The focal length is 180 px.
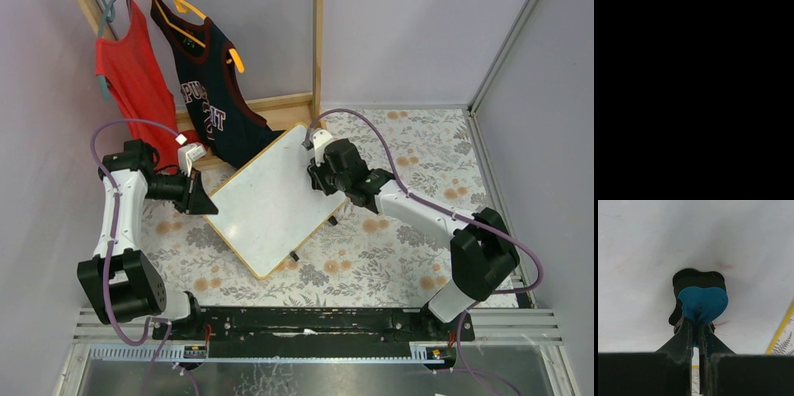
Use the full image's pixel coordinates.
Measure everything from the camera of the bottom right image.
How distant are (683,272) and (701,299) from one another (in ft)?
0.09

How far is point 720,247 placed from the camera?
0.393 ft

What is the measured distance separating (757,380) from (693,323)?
97 mm

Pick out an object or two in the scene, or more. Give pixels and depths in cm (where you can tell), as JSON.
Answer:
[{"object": "blue eraser", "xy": [703, 302], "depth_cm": 12.0}, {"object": "board", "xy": [602, 260]}]

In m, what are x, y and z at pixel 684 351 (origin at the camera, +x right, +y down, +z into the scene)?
(-0.005, 0.024, 0.080)

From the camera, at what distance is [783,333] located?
301 mm

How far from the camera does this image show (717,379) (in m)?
0.03

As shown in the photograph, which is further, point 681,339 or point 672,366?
point 681,339

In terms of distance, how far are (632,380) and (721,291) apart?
0.09m

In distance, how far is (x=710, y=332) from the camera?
10.9cm

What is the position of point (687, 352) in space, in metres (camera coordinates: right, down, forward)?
(-0.004, 0.024, 0.080)

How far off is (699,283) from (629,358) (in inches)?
3.49

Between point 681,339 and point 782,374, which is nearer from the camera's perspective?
point 782,374

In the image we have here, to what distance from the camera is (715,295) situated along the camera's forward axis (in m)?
0.12

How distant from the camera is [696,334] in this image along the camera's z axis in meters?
0.10

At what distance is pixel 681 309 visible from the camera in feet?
0.43

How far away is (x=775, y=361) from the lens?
1.32 inches
